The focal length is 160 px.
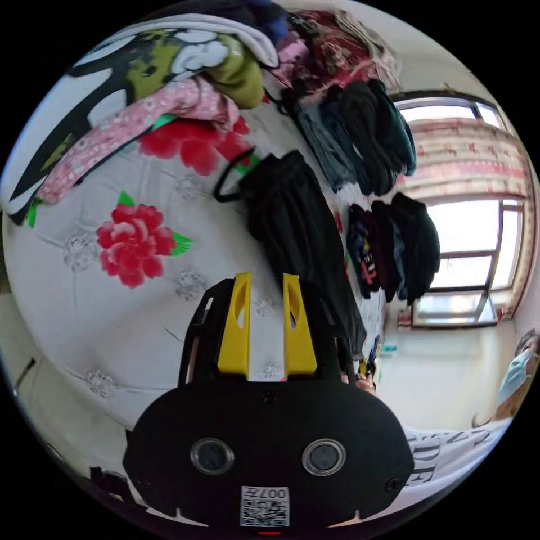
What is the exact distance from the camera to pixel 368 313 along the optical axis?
36.24 inches

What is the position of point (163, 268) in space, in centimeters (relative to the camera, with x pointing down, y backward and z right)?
(-0.6, -14.5, -11.5)

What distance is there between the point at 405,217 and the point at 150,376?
2.512ft

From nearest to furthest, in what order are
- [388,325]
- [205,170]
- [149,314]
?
[149,314] < [205,170] < [388,325]

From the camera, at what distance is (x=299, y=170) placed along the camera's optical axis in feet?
0.777

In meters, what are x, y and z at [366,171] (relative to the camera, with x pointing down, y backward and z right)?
(-0.345, -0.413, 0.318)

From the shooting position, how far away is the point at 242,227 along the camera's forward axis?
0.224m

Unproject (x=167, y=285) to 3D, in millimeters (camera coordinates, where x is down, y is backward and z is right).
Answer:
(12, -147, -112)

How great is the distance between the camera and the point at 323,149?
41.5cm

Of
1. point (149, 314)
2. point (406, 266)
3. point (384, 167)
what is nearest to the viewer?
point (149, 314)

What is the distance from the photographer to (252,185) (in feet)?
0.683

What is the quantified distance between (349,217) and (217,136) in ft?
2.169

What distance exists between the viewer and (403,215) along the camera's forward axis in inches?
17.72

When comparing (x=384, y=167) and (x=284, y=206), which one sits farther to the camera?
(x=384, y=167)

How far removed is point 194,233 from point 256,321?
15.3 centimetres

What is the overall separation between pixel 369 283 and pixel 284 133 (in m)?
0.694

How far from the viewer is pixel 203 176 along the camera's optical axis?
0.178 m

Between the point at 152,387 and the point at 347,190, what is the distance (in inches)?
39.18

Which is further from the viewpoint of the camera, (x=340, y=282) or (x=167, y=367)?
(x=340, y=282)

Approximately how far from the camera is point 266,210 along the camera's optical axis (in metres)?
0.213

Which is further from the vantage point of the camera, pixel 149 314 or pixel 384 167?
pixel 384 167

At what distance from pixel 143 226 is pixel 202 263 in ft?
0.264

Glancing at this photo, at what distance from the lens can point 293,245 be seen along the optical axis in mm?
238
